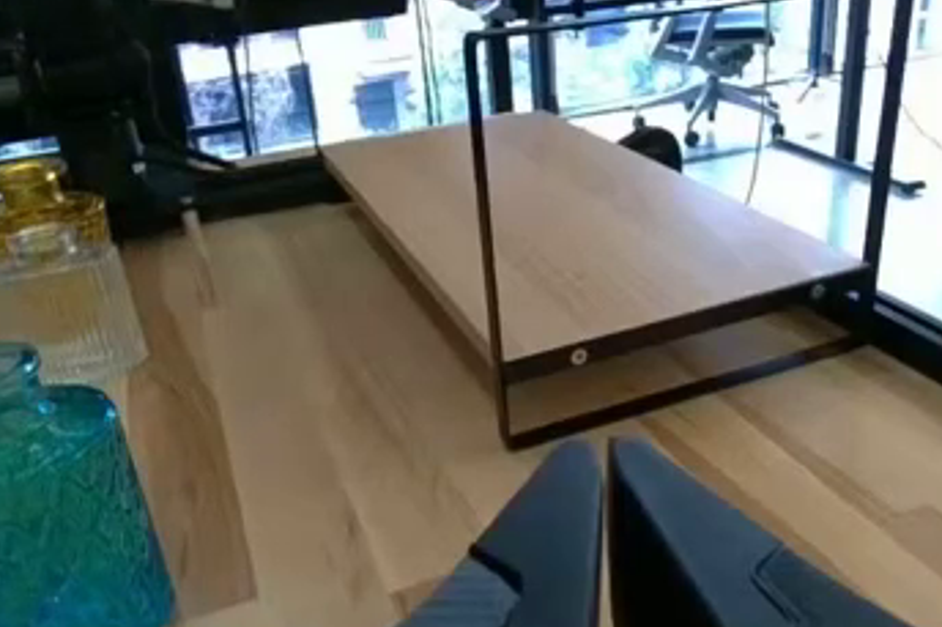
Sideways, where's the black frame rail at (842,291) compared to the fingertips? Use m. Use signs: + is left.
-0.153
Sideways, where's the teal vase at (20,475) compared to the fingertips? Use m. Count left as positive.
0.160
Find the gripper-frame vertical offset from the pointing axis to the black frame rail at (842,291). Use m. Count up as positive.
-0.086
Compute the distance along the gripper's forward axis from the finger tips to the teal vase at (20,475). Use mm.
135
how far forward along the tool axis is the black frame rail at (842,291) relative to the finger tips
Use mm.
329
